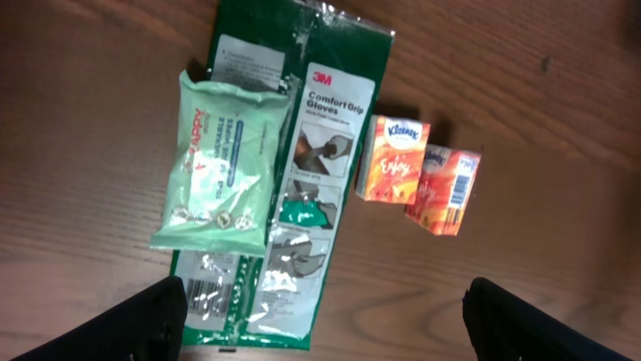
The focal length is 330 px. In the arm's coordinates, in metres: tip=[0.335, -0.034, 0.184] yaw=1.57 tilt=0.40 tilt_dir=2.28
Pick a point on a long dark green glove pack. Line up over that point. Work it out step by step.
Long dark green glove pack: at (301, 50)
Where the gripper would land: (258, 185)
Offset right in the image ≈ 0.038 m
Offset up in the image ≈ 0.100 m
Image right, in the arm's axes = (cos(yaw), sin(yaw)) = (cos(1.57), sin(1.57)) = (0.001, 1.000)
Image up, in the arm's axes = (-sin(yaw), cos(yaw)) = (-1.000, 0.001)
Move = offset right × image right + offset up × image up = 0.038 × (0.001, 1.000) + 0.100 × (-1.000, 0.001) = (-0.100, 0.038) m
New position = tip + move = (0.335, -0.034) + (-0.100, 0.038) = (0.235, 0.004) m
Distance to move = √((-0.100)² + 0.038²) = 0.107 m
Lined up to begin with (within 0.02 m)? 0.107 ≥ 0.02, so no
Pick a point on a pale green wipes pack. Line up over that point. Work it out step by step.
Pale green wipes pack: at (230, 121)
Where the gripper would land: (258, 185)
Offset right in the image ≈ -0.018 m
Offset up in the image ≈ 0.046 m
Image right, in the arm's axes = (cos(yaw), sin(yaw)) = (cos(1.57), sin(1.57)) = (0.001, 1.000)
Image up, in the arm's axes = (-sin(yaw), cos(yaw)) = (-1.000, 0.001)
Move = offset right × image right + offset up × image up = -0.018 × (0.001, 1.000) + 0.046 × (-1.000, 0.001) = (-0.046, -0.018) m
New position = tip + move = (0.335, -0.034) + (-0.046, -0.018) = (0.289, -0.052) m
Distance to move = √((-0.046)² + (-0.018)²) = 0.049 m
Lined up to begin with (within 0.02 m)? 0.049 ≥ 0.02, so no
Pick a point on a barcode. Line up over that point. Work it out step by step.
Barcode: at (207, 294)
Where the gripper would land: (258, 185)
Offset right in the image ≈ -0.042 m
Offset up in the image ≈ -0.096 m
Image right, in the arm's axes = (cos(yaw), sin(yaw)) = (cos(1.57), sin(1.57)) = (0.001, 1.000)
Image up, in the arm's axes = (-sin(yaw), cos(yaw)) = (-1.000, 0.001)
Move = offset right × image right + offset up × image up = -0.042 × (0.001, 1.000) + (-0.096) × (-1.000, 0.001) = (0.096, -0.042) m
New position = tip + move = (0.335, -0.034) + (0.096, -0.042) = (0.431, -0.076) m
Distance to move = √(0.096² + (-0.042)²) = 0.105 m
Lined up to begin with (within 0.02 m)? 0.105 ≥ 0.02, so no
